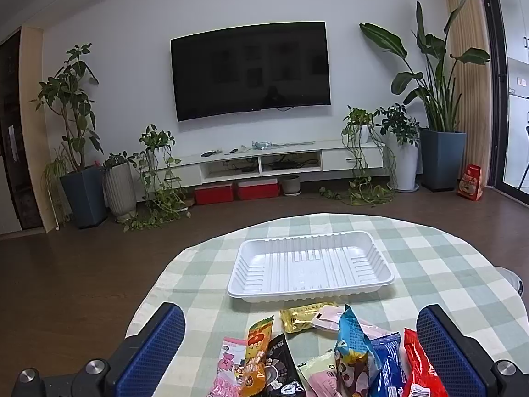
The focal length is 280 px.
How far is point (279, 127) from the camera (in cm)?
244.0
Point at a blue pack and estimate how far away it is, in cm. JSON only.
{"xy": [386, 390], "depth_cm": 27.0}
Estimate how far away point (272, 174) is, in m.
2.576
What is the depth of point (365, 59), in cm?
226.0
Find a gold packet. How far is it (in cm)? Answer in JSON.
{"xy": [297, 318], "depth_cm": 41.8}
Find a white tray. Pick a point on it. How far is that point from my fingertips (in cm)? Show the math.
Where the fingertips would meet: at (299, 300), depth ~ 13.1 cm
White tray: at (314, 266), depth ~ 58.1 cm
Forward = object depth - fingertip depth = 58.1 - 13.1 = 45.0 cm
Right of the fingertips ~ 3.0 cm
Down from the fingertips ~ 4.7 cm
Straight-line distance = sqrt(forward**2 + right**2 + down**2) = sqrt(45.0**2 + 3.0**2 + 4.7**2) = 45.3 cm
